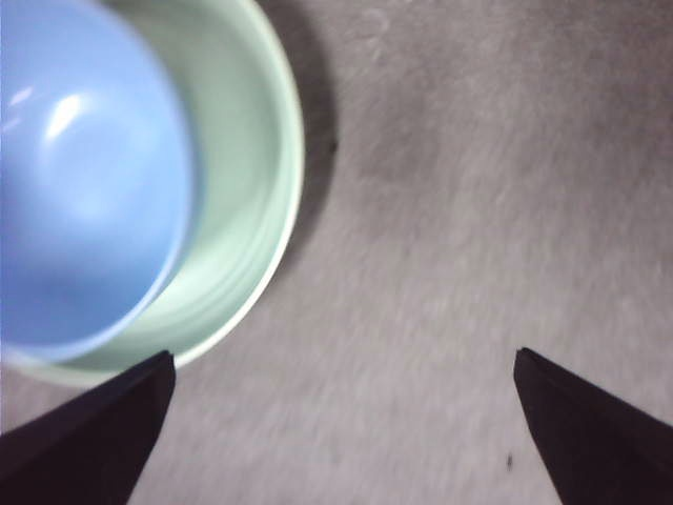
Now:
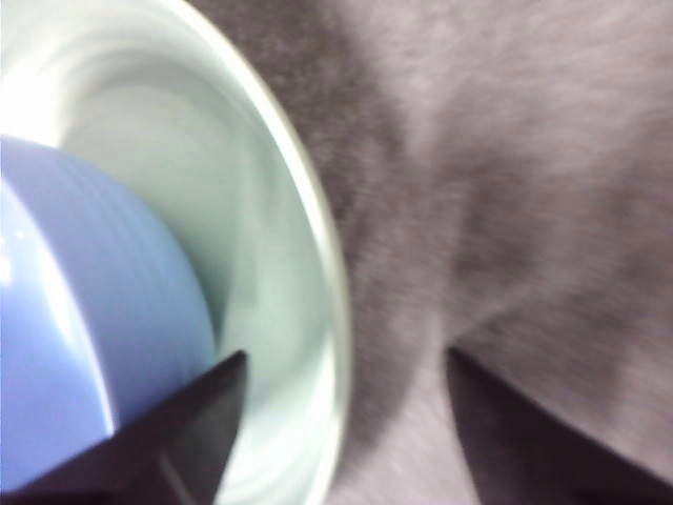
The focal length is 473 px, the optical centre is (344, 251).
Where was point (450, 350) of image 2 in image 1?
on the gripper
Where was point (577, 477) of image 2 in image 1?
on the gripper
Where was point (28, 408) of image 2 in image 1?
out of view
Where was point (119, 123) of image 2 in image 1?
out of view
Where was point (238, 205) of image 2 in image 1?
out of view
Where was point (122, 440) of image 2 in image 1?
on the gripper
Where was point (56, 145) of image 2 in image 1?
out of view
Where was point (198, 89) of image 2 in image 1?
out of view
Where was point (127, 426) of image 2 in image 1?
on the gripper
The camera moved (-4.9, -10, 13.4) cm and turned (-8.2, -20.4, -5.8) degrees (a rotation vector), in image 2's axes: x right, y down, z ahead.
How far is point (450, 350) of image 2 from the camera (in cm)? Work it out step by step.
Same point in image 1: it moves with the camera, so can't triangulate
Depth by eye ≈ 11.8 cm
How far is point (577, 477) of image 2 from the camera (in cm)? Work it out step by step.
Same point in image 1: it moves with the camera, so can't triangulate
Depth by eye ≈ 6.9 cm
